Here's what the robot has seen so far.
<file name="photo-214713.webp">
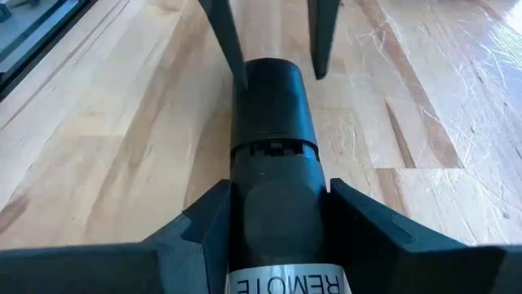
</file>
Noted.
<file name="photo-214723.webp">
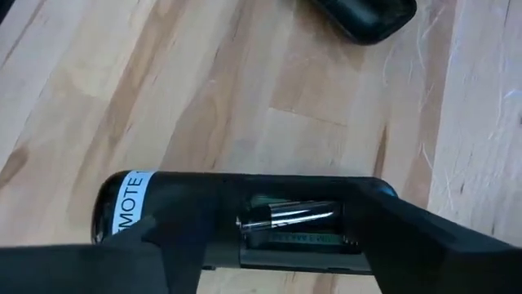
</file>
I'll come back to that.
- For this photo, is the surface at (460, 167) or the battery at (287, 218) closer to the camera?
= battery at (287, 218)
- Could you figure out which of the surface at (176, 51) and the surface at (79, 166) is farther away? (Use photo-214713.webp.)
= surface at (176, 51)
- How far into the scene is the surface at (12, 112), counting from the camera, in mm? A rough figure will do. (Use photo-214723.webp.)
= 153
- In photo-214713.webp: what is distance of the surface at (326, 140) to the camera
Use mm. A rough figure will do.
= 138
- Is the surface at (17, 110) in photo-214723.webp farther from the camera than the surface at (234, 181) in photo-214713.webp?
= yep
